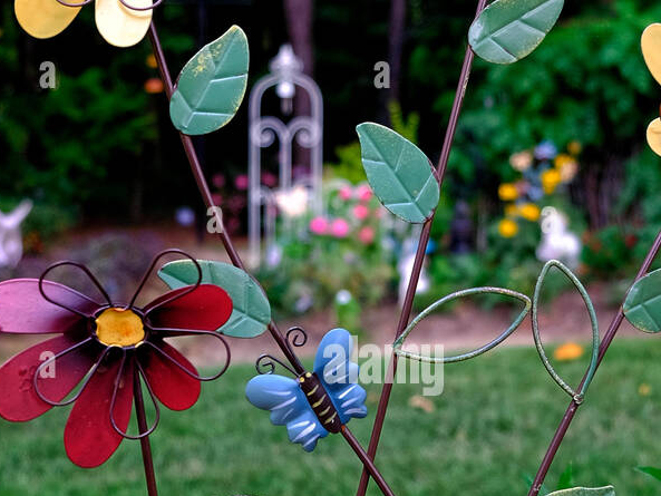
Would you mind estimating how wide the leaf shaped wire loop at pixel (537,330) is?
Close to 4.0 centimetres.
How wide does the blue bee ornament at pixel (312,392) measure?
About 6.1 centimetres across.
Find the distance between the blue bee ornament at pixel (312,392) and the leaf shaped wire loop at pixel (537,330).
My estimate is 18.6 centimetres.
